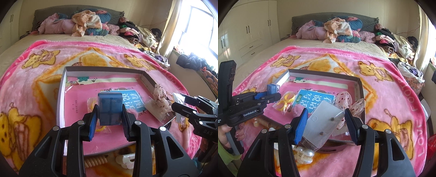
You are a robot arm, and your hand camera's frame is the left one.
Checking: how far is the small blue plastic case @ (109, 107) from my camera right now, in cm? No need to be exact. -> The depth is 10 centimeters.
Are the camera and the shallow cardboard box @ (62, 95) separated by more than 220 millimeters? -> no
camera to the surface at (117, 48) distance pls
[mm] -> 612 millimeters from the camera.
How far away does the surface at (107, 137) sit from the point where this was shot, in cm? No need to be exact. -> Around 14 centimeters.
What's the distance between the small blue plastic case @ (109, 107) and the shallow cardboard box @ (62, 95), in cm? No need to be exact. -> Somewhere around 13 centimeters.
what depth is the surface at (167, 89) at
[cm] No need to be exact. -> Its depth is about 34 centimeters.
